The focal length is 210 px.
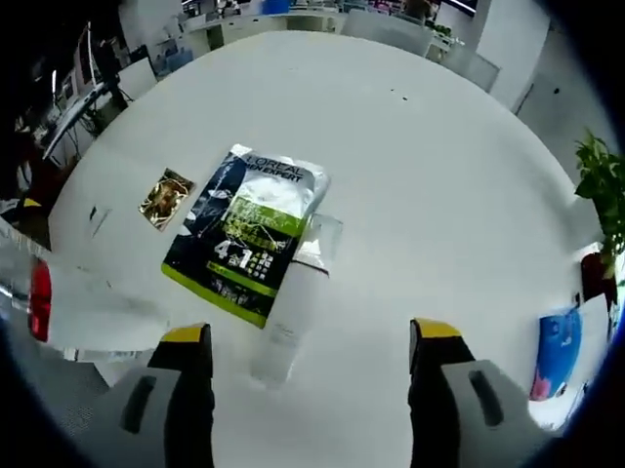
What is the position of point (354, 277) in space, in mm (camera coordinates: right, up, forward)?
(35, -35, 158)

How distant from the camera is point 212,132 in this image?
9.21 inches

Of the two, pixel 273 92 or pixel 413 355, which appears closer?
pixel 413 355

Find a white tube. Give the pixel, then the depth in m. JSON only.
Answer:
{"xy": [289, 313], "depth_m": 0.121}

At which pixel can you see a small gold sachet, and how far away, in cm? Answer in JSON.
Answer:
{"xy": [166, 196], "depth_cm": 18.9}

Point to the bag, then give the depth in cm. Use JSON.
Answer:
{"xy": [244, 235], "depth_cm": 16.8}

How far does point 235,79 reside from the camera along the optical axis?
0.31m

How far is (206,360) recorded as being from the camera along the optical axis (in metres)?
0.07

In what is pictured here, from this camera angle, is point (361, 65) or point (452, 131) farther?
point (361, 65)

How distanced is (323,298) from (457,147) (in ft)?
0.96

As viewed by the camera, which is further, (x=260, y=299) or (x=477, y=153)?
(x=477, y=153)

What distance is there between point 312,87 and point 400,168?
213 mm

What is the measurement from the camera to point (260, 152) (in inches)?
8.34

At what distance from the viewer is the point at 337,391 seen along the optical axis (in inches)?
4.73

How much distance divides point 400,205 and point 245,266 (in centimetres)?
15.3

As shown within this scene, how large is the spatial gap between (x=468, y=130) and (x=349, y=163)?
28.5 cm

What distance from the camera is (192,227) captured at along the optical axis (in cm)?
17.2

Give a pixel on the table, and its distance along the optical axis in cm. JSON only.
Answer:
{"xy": [411, 165], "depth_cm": 21.0}

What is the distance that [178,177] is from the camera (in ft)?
0.66

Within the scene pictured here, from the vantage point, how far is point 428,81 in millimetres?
348

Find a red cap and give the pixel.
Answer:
[38,298]

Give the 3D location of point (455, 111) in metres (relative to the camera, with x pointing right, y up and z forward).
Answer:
(0.298, 0.251, 0.289)
